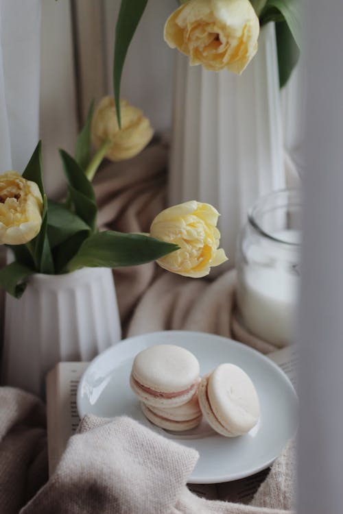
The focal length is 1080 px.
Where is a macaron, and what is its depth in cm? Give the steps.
Position in the image: (229, 400)
Opposite edges: (217, 366), (241, 434)
Apparent size = sqrt((241 - 217)**2 + (434 - 366)**2) = 72 px
Real size ~ 4.9 cm
Depth = focal length * real size / apparent size = 1080 * 4.9 / 72 = 73.5 cm
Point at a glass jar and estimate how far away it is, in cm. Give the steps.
Position in the image: (270, 266)
Opposite edges: (265, 340), (276, 192)
Apparent size = sqrt((276 - 265)**2 + (340 - 192)**2) = 148 px
Real size ~ 11.9 cm
Depth = focal length * real size / apparent size = 1080 * 11.9 / 148 = 86.8 cm
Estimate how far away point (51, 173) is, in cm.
94.5
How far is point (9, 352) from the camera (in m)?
0.843
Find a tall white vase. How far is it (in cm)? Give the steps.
Position in the image: (228, 136)
Opposite edges: (230, 262), (263, 27)
Apparent size = sqrt((263 - 230)**2 + (262 - 27)**2) = 237 px
Real size ~ 19.6 cm
Depth = focal length * real size / apparent size = 1080 * 19.6 / 237 = 89.3 cm
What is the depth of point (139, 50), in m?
0.974
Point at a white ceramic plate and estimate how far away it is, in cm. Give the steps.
Position in the image: (209, 445)
Opposite edges: (88, 367), (293, 433)
Apparent size = sqrt((293 - 88)**2 + (433 - 367)**2) = 215 px
Real size ~ 15.7 cm
Depth = focal length * real size / apparent size = 1080 * 15.7 / 215 = 78.9 cm
